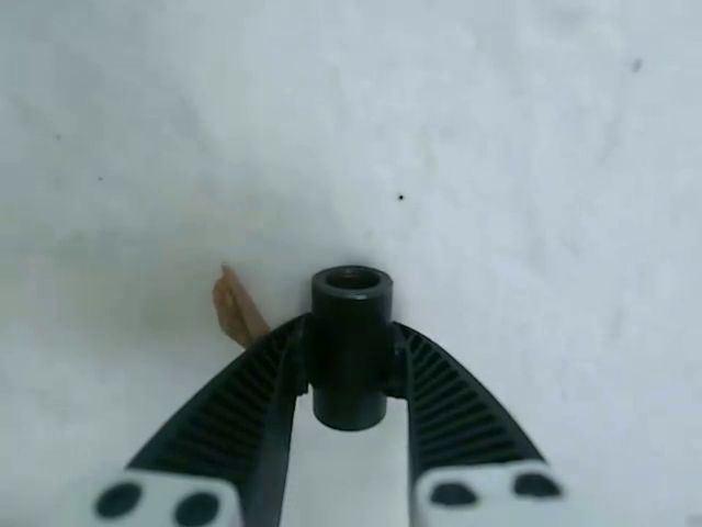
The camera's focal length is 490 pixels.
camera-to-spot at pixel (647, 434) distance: 12.9 cm
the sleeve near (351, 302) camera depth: 10.2 cm
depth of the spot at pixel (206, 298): 11.7 cm
